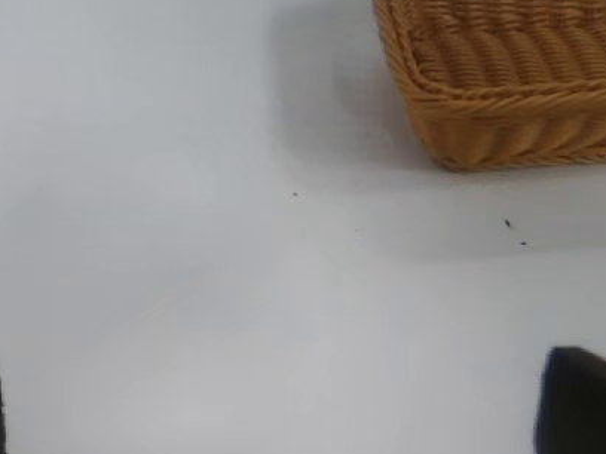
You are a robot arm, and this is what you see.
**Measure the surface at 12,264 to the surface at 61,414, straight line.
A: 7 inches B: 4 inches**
B

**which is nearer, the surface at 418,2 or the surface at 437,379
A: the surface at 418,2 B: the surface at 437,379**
B

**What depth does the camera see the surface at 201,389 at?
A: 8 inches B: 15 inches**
B

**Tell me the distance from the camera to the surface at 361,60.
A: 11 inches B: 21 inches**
B

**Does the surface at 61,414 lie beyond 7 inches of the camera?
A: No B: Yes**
B

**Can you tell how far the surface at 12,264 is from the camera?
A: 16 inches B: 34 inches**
A

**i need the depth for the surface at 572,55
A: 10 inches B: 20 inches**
B

